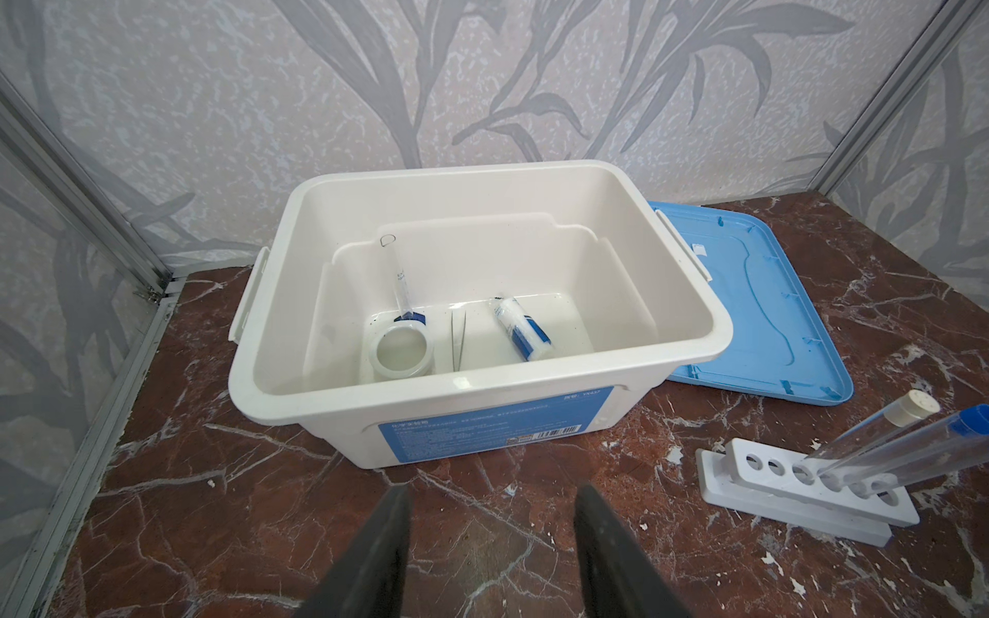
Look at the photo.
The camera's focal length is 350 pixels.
Query: What lateral offset separates the white bin @ x=534, y=385 from the gripper's fingertips? Measure in m.
Result: 0.028 meters right.
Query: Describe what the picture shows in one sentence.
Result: A white plastic bin with a few lab-style items inside sits on a dark reddish marbled surface, with a blue tray behind it, a white rack holding clear tubes to the right, and two dark gripper fingers in the foreground.
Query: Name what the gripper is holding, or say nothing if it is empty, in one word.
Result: Nothing
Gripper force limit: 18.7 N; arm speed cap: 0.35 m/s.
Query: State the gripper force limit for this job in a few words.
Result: 18.7 N
Query: Which way is the blue-labelled bottle @ x=522, y=327, left or right of the gripper jaws?
Result: Right.
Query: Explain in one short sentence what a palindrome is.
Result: A palindrome is a word or phrase that reads the same forwards and backwards.
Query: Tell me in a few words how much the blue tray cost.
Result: Can't tell from the photo.
Query: Compute the distance along the gripper's forward axis from the finger tips to the white bin @ x=534, y=385. Measure in m.
Result: 0.109 meters.
